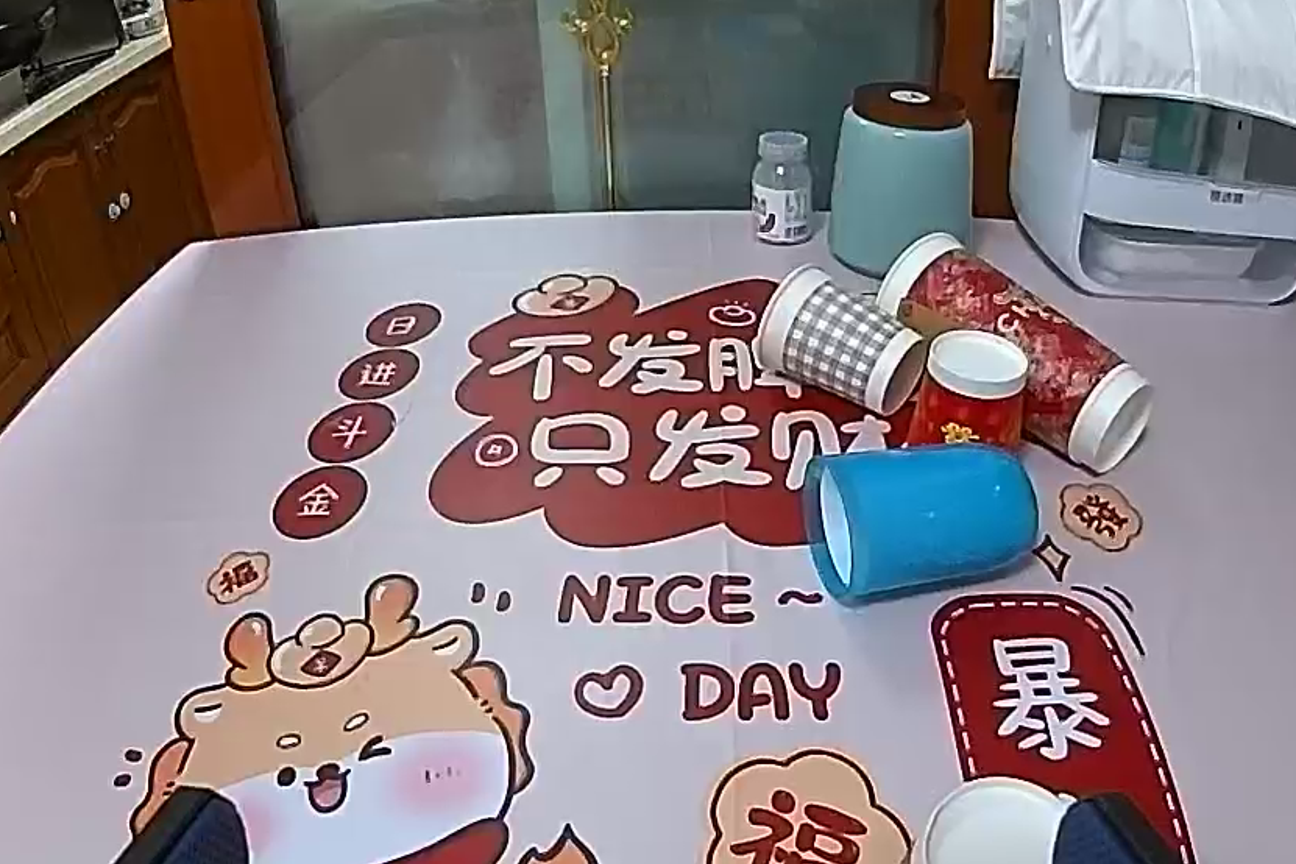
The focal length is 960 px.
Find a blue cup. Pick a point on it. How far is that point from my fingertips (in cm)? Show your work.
Where the fingertips would meet: pixel (637, 778), depth ~ 13.1 cm
Blue cup: pixel (899, 521), depth ~ 42.7 cm
Ahead = object depth - fingertip depth = 42.7 - 13.1 = 29.6 cm
Right of the fingertips ~ 11.9 cm
Down from the fingertips ~ -3.8 cm
Total distance = sqrt(ahead**2 + right**2 + down**2) = sqrt(29.6**2 + 11.9**2 + (-3.8)**2) = 32.1 cm
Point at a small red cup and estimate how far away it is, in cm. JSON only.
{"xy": [977, 375], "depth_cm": 47.0}
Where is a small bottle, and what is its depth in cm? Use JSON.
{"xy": [779, 184], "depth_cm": 73.8}
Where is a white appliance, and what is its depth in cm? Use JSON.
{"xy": [1193, 70], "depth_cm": 53.6}
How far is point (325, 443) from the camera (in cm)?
58.1
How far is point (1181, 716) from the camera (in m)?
0.39
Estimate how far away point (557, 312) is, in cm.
69.2
